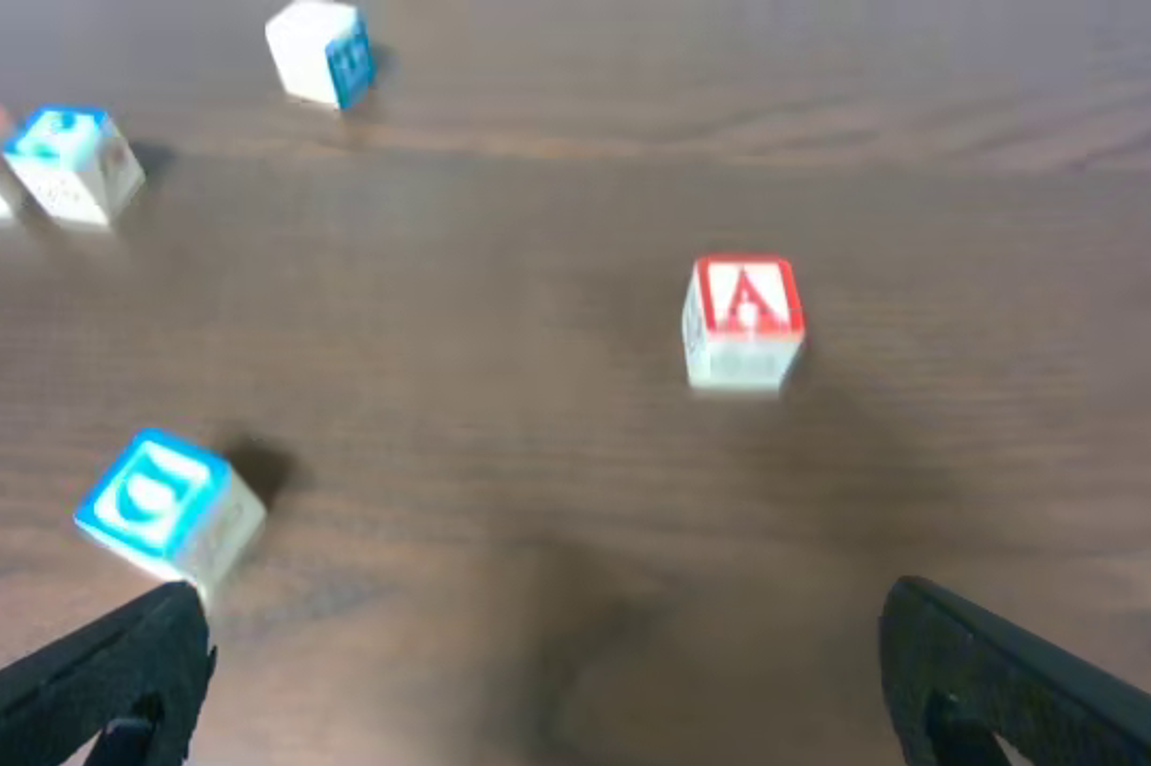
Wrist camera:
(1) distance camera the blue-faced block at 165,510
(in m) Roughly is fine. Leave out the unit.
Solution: 0.18
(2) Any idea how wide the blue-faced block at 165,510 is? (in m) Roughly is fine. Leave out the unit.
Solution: 0.04
